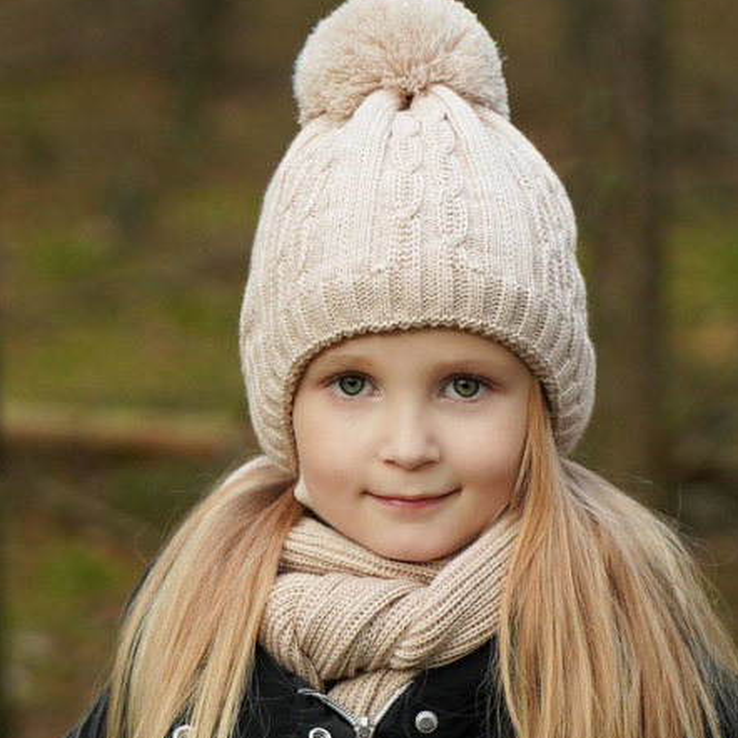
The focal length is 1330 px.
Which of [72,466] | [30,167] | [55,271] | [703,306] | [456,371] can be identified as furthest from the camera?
[30,167]

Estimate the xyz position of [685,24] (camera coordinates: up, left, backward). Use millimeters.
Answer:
(5411, -4967, -20891)

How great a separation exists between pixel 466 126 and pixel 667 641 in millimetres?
867

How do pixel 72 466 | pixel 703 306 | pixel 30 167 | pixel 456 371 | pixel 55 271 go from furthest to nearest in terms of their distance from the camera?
pixel 30 167
pixel 55 271
pixel 703 306
pixel 72 466
pixel 456 371

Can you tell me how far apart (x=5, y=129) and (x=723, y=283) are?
30.7ft

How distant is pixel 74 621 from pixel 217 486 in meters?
3.66

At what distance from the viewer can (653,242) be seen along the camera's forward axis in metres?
5.54

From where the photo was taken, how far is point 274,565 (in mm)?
2114

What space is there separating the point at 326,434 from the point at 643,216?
373cm

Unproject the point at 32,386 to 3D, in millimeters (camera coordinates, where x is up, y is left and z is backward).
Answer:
(-117, 2216, -8864)

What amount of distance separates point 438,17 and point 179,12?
1935 cm

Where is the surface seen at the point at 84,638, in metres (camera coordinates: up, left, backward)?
(-1.14, 1.20, -5.63)

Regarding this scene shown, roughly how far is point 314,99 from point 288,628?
2.82ft

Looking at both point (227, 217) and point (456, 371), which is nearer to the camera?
point (456, 371)

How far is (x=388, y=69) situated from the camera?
215cm

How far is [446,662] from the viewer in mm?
2008

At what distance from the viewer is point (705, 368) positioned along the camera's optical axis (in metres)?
7.00

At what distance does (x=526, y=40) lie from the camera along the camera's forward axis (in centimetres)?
2117

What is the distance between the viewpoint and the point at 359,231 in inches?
78.8

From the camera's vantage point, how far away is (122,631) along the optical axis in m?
2.27

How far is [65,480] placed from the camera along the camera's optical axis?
23.7 ft

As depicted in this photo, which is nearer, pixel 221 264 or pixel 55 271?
pixel 221 264

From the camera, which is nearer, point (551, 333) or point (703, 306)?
point (551, 333)
